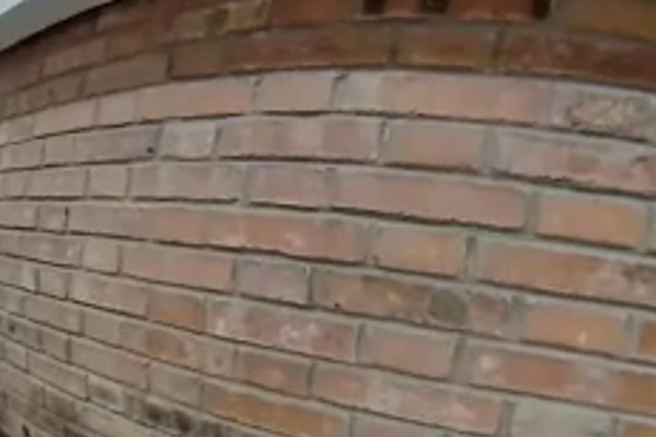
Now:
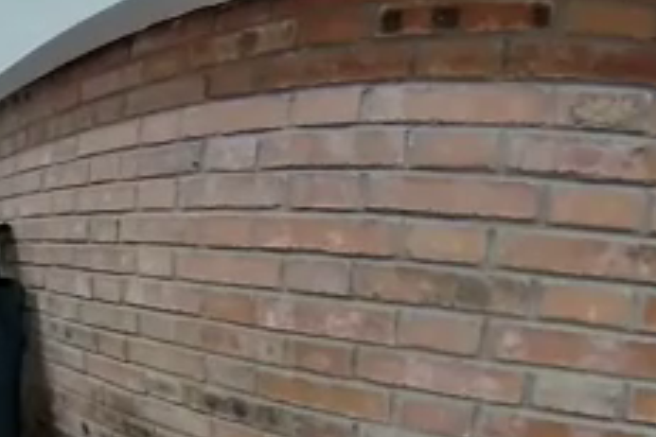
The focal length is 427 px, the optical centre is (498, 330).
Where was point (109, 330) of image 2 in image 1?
[52, 328]
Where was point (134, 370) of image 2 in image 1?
[77, 373]
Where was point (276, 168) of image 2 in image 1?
[236, 158]
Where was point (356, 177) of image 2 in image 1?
[322, 171]
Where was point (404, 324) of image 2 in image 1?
[368, 340]
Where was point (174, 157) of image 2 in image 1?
[129, 141]
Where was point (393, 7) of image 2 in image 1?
out of view
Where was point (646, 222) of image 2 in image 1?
[644, 239]
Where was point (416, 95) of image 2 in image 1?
[395, 84]
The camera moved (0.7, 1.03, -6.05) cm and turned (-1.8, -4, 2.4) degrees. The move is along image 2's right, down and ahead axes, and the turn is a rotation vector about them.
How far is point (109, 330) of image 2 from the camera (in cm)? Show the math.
Same point in image 1: (52, 328)
Lens distortion: too large to triangulate
Depth by eye ≈ 71.3 cm
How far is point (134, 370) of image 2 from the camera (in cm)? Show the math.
Same point in image 1: (77, 373)
Lens distortion: too large to triangulate
Depth by eye ≈ 71.2 cm
